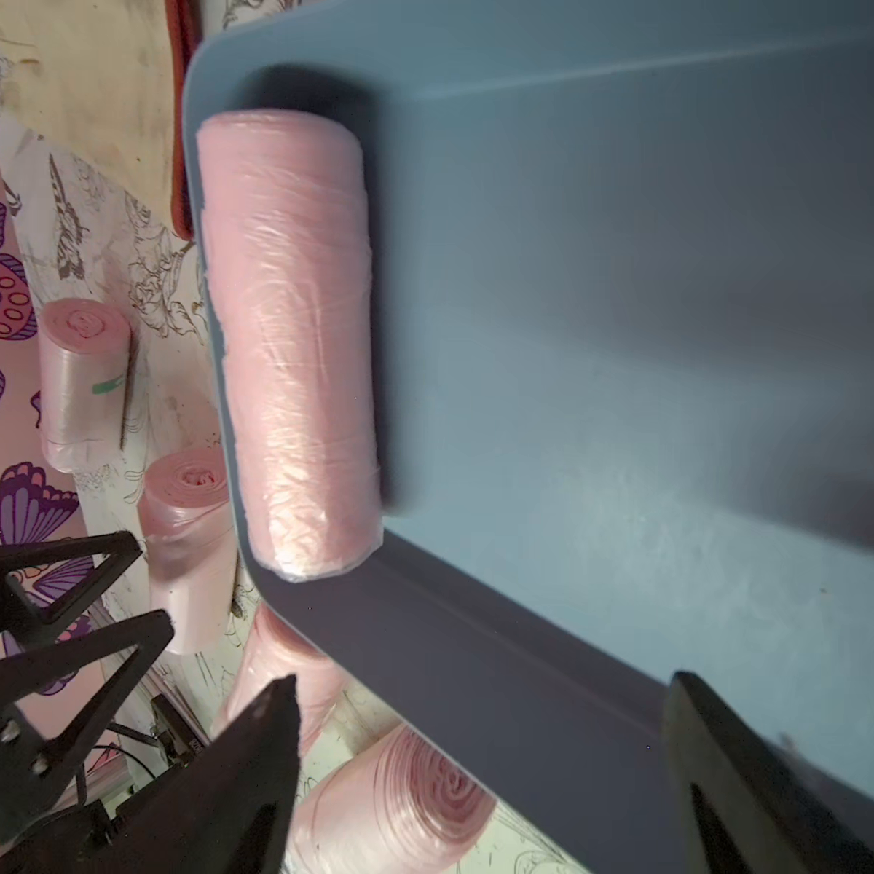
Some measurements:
To line the hand up with the roll seen at (283,223), how far left or right, and how far up or down? Left 5.8 centimetres, then up 7.4 centimetres
Going 14 centimetres along the direction the fingers point: short of the roll seen at (283,223) still? No
